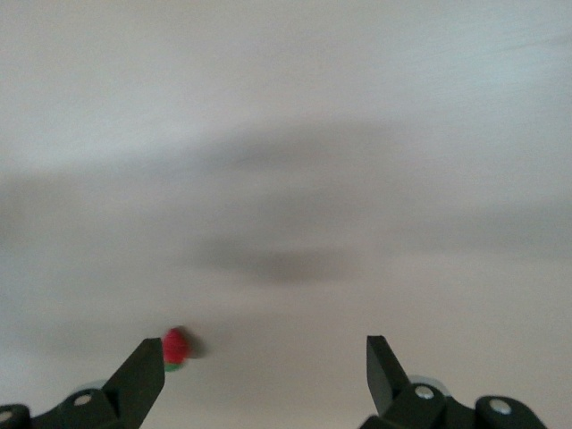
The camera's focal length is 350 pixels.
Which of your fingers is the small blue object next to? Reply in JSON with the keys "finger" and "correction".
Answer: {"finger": "left", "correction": "The small object is red with a bit of green, not blue."}
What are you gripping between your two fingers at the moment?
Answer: Nothing is gripped
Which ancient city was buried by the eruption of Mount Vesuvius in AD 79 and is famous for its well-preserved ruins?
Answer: Pompeii was buried by the eruption of Mount Vesuvius.
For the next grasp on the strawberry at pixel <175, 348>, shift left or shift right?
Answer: Left
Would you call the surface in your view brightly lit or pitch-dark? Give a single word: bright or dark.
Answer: Bright
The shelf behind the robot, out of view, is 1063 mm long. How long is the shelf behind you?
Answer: 1063 mm
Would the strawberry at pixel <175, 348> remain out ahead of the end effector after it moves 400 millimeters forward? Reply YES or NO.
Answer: NO
